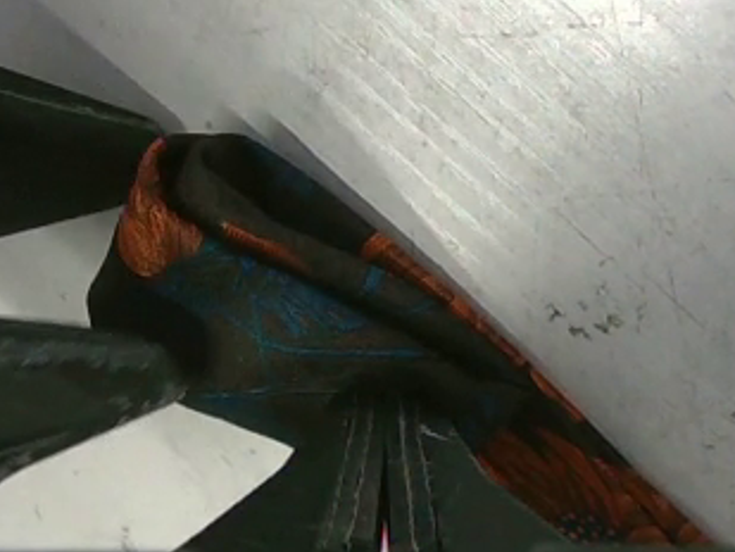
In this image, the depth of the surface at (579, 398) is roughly 0.142 m.
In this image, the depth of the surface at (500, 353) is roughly 0.142 m.
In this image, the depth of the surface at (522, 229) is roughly 0.134 m.
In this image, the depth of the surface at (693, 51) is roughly 0.109 m.
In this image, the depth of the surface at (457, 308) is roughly 0.143 m.
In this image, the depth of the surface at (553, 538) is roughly 0.086 m.
